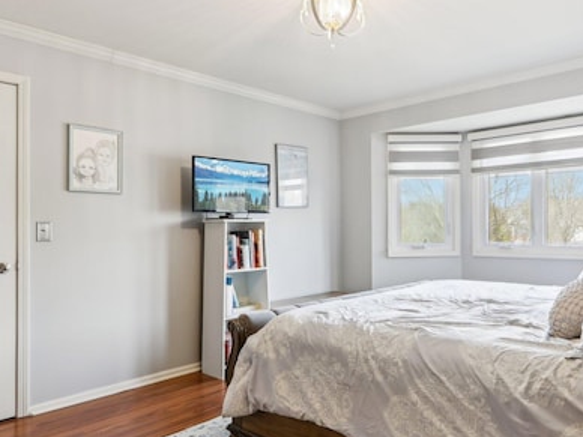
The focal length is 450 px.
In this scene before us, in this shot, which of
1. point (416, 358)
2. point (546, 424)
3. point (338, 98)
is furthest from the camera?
point (338, 98)

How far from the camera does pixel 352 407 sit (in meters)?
1.80

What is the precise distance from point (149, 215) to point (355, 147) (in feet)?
7.47

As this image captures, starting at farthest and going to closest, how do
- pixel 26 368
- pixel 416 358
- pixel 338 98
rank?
pixel 338 98 > pixel 26 368 > pixel 416 358

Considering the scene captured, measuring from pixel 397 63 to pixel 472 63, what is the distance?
582mm

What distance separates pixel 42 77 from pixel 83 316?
1611mm

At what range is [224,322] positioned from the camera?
3577 mm

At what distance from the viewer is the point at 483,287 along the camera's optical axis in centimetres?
286

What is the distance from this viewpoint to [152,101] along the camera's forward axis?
366 centimetres

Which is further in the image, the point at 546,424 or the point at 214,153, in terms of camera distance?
the point at 214,153

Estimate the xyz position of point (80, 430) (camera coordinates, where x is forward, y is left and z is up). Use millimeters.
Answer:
(2782, 1225, -1256)

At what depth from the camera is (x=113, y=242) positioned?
3.44 meters

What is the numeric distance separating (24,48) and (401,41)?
243cm

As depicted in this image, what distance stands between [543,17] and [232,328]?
8.40 feet

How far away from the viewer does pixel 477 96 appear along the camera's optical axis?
379 cm

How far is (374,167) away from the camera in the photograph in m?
4.66

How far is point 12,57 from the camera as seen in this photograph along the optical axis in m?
3.10

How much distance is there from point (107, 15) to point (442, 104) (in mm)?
2750

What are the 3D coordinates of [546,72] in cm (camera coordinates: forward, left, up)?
(333, -201, 115)

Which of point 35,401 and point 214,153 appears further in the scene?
point 214,153

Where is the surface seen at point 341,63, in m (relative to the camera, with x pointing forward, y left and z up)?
(3.48, -0.41, 1.19)

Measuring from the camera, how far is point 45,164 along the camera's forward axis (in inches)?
125

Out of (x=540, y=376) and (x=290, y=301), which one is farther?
(x=290, y=301)
